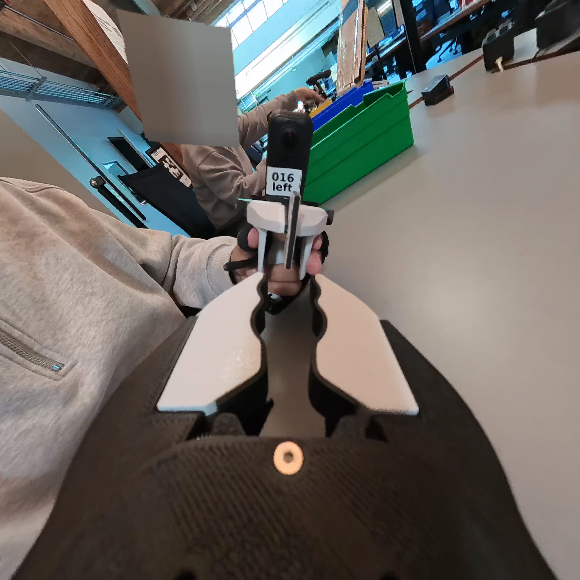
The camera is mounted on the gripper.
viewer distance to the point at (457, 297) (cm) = 18.9
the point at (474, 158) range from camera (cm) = 31.6
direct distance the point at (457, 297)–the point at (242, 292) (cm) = 17.2
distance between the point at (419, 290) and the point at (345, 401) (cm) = 18.0
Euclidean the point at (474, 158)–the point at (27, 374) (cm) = 52.0
